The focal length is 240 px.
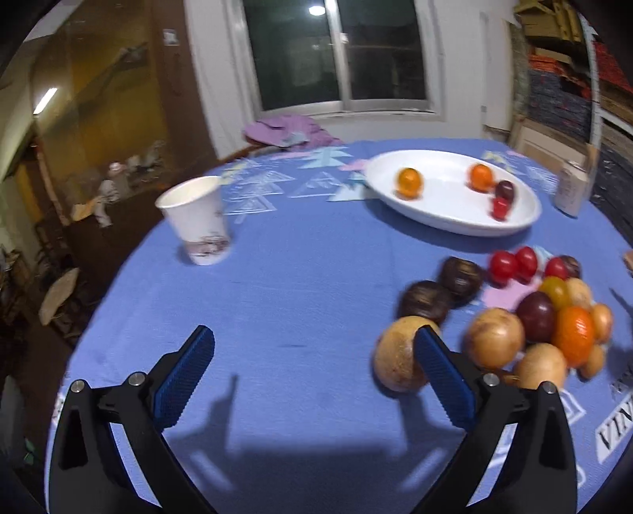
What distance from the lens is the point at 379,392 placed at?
0.434 ft

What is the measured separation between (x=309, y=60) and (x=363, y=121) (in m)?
0.513

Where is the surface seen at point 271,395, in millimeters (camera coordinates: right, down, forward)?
(-26, 88, 139)

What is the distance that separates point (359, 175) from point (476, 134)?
1.397 m

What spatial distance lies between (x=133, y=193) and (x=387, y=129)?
54.52 inches

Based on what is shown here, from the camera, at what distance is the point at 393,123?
118.6 cm

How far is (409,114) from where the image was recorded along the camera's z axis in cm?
115.0

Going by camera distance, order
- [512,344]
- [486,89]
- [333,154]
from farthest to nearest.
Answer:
[486,89], [333,154], [512,344]

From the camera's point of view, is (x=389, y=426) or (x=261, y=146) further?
(x=261, y=146)

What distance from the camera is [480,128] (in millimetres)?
1108

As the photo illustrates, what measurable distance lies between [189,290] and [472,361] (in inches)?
10.10

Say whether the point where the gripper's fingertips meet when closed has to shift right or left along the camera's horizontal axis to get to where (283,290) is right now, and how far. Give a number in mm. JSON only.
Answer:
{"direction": "left", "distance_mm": 26}

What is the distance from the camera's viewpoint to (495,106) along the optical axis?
0.961 meters

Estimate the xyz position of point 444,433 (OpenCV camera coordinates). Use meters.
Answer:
(0.078, 0.103, 0.101)

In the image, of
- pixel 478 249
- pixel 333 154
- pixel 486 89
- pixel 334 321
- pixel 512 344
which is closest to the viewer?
pixel 512 344

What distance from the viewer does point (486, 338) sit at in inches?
4.58

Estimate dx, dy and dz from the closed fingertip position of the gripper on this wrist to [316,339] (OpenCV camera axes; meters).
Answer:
(0.003, 0.023, 0.041)

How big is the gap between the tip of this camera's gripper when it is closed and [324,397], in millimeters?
52

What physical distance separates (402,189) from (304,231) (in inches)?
5.08

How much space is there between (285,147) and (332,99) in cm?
55.3

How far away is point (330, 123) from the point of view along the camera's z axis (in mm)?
1223

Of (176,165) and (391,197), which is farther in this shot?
(176,165)

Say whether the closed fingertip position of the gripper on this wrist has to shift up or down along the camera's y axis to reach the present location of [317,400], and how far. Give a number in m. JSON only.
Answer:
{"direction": "down", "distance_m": 0.053}

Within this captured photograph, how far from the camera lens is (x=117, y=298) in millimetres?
221

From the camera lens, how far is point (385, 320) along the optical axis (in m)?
0.174

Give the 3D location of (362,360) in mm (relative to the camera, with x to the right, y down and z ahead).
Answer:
(34, 67, 152)
